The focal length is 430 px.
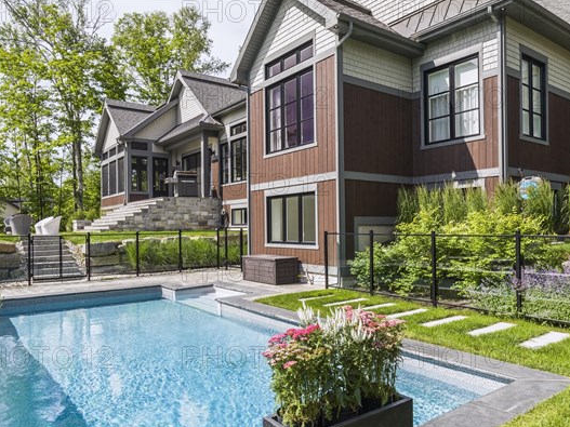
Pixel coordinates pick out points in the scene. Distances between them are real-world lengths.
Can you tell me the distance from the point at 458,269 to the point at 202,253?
9079mm

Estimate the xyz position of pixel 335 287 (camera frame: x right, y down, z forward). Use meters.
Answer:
(1.17, 1.69, 9.95)

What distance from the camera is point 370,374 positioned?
2.91 metres

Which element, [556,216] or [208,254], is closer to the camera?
[556,216]

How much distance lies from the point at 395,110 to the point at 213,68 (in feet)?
92.8

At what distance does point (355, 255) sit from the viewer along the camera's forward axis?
33.2ft

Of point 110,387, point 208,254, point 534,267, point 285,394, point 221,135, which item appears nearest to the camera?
point 285,394

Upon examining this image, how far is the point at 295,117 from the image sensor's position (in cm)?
1148

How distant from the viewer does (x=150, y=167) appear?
76.5 feet

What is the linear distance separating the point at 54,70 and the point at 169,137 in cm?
1107

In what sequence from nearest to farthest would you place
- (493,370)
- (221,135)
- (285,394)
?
1. (285,394)
2. (493,370)
3. (221,135)

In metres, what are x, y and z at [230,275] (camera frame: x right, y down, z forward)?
(-1.60, 1.83, 12.84)

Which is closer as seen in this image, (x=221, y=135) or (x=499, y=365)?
(x=499, y=365)

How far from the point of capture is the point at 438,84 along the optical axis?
11082mm

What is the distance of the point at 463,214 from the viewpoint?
9437 millimetres

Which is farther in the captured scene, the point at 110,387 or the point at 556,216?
the point at 556,216

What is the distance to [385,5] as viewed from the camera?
1291cm

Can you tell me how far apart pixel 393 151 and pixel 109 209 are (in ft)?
66.3

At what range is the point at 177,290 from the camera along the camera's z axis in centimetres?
1047

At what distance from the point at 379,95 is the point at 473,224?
14.0 feet

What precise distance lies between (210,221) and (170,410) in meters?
15.3

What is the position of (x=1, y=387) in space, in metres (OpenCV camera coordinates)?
(-3.37, 2.07, 5.17)

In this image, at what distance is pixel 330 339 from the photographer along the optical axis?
113 inches
